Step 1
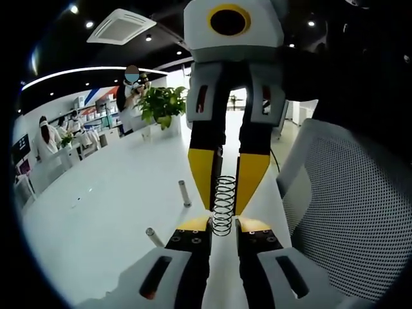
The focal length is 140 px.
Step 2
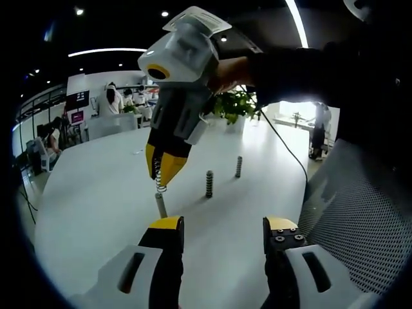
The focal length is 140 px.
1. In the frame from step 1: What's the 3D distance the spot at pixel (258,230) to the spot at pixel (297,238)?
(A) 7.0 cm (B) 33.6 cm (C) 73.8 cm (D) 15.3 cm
D
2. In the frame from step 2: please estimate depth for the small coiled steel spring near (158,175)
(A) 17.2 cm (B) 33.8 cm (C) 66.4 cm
A
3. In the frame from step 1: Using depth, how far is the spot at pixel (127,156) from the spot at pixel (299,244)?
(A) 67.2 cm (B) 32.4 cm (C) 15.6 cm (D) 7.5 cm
A
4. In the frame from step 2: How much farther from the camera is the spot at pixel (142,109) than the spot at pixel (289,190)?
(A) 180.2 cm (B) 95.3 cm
A
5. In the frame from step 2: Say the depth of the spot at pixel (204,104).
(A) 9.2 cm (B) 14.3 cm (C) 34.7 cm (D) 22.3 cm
B
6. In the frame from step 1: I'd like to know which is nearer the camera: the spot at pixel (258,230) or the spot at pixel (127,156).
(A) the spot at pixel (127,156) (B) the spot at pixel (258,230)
B
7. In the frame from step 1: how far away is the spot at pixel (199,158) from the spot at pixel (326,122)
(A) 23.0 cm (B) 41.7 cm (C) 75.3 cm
A
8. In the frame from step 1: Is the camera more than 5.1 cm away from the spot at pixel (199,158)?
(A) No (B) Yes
B
